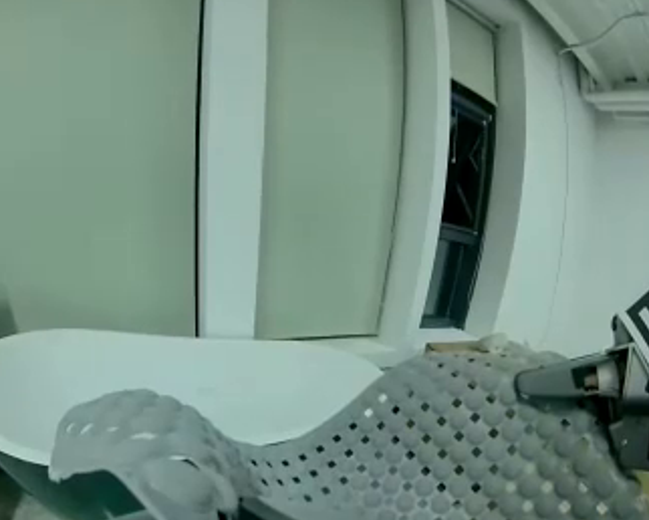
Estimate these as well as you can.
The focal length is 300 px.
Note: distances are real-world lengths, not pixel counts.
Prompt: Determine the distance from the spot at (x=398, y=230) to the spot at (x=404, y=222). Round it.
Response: 2 inches

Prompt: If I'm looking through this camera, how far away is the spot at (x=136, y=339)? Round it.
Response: 34 inches

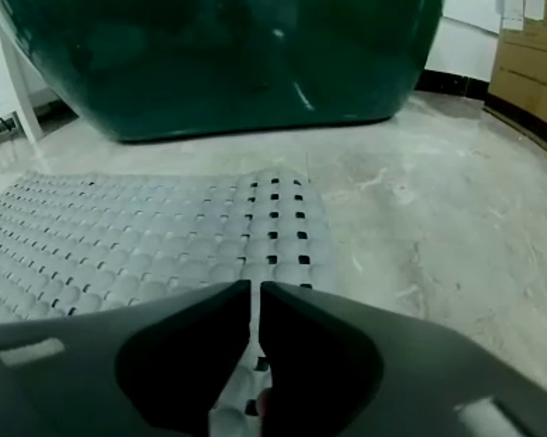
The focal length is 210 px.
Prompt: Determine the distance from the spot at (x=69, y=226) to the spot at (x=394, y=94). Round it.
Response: 24 inches

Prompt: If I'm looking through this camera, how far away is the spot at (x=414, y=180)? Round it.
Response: 11 inches

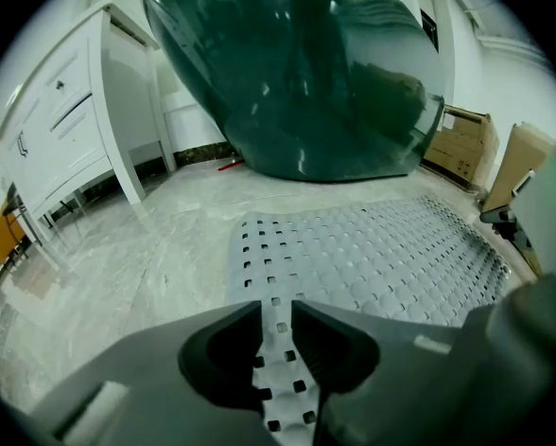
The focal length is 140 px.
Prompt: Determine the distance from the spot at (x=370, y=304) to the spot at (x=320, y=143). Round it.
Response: 14 inches

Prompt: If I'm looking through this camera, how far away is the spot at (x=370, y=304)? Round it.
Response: 5 inches

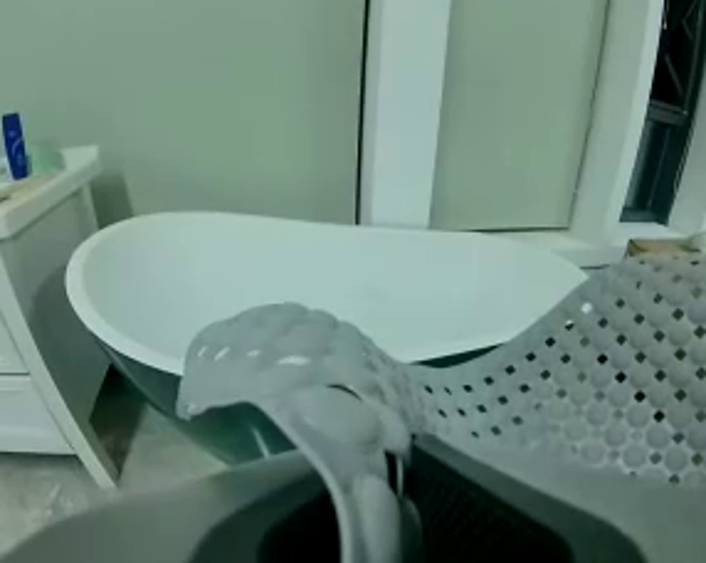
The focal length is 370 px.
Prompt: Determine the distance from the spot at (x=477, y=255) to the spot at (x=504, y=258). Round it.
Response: 4 inches

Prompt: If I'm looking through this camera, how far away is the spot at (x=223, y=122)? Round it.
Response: 43 inches

